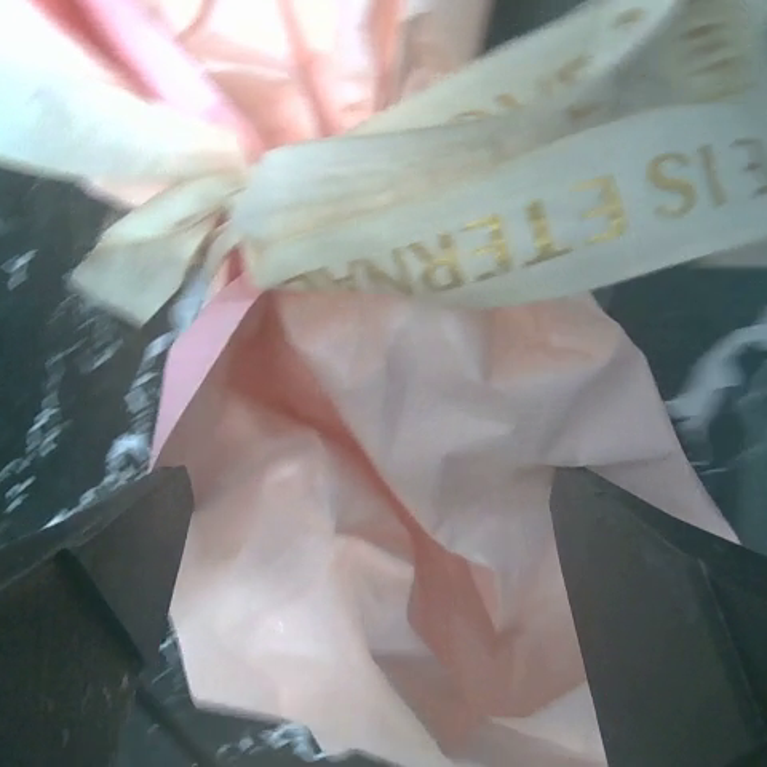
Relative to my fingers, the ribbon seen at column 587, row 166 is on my right.
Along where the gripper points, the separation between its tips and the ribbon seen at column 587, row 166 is 3.6 centimetres.
